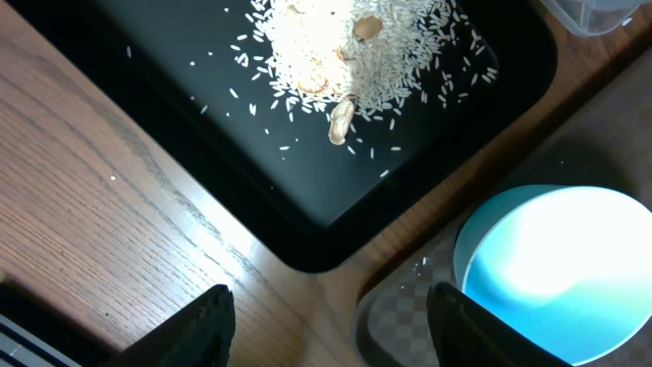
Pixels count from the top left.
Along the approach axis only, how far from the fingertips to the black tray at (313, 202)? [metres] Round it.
0.13 m
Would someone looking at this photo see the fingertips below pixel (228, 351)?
no
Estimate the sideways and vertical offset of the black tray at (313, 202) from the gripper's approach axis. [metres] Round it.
left: 0.01 m, down: 0.04 m
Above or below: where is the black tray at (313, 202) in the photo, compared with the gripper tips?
above
